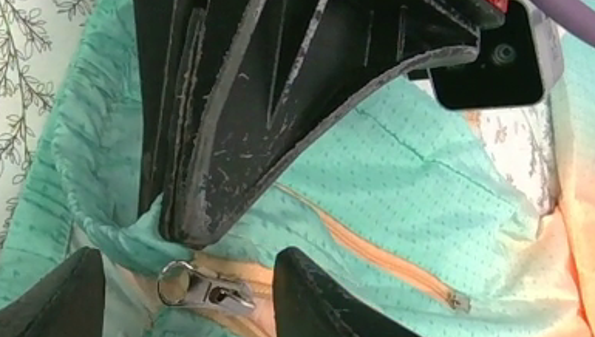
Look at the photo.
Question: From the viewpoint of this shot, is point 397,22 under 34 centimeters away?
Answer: Yep.

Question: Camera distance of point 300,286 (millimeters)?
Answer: About 118 millimeters.

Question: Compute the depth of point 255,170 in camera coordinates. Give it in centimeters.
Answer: About 16.2 centimeters.

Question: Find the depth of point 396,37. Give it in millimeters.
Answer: About 193 millimeters.

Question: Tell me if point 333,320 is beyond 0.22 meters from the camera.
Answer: Nope.

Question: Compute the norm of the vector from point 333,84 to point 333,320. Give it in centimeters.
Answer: About 9.4 centimeters.

